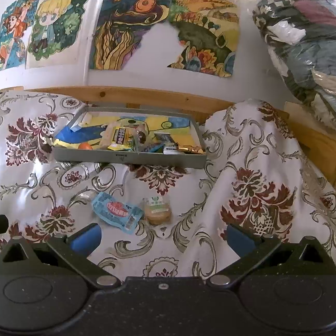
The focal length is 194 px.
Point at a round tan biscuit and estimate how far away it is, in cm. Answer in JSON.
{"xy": [157, 211], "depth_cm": 33.2}
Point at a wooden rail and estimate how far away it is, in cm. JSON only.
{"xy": [150, 97], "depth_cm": 59.9}
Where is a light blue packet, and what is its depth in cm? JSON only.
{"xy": [116, 211], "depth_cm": 33.3}
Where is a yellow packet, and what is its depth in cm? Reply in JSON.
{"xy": [121, 139], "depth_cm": 41.7}
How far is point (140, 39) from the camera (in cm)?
55.9
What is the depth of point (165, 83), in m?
0.637
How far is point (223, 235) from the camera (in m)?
0.276
